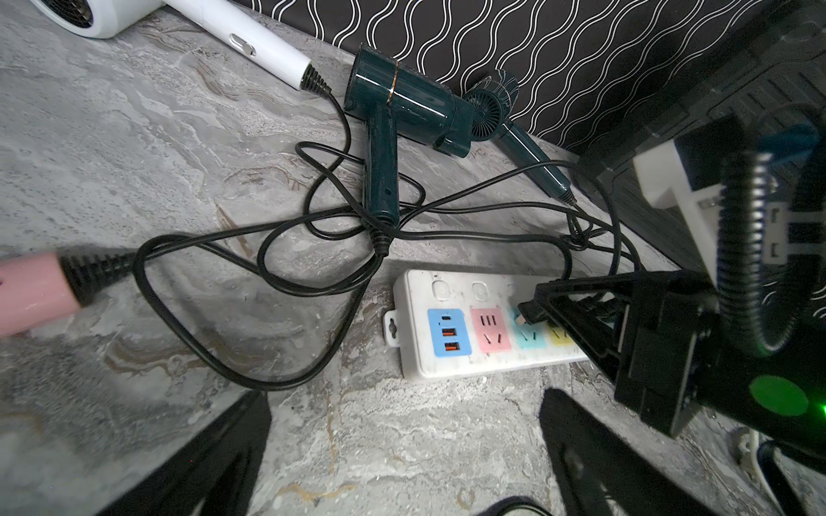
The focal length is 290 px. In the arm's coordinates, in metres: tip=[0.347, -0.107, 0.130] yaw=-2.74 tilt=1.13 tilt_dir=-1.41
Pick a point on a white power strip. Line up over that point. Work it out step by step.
White power strip: at (451, 327)
Spot straight below the gripper: (324, 430)
Offset right in the picture ≈ 0.081 m
Offset up in the picture ≈ 0.066 m
Picture right, in the arm's axes = (cos(yaw), sin(yaw)) = (cos(-2.74), sin(-2.74)) = (-0.920, -0.391)
Picture up, in the arm's axes = (-sin(yaw), cos(yaw)) = (0.391, -0.920)
Move = offset right × picture right + offset up × picture up = 0.081 × (-0.920, -0.391) + 0.066 × (0.391, -0.920) = (-0.049, -0.092) m
Target = tip + move = (0.347, -0.107) + (-0.049, -0.092) = (0.298, -0.199) m
Length of the move = √((-0.049)² + (-0.092)²) = 0.104 m
Lined up to begin with (within 0.02 m)? 0.104 ≥ 0.02, so no
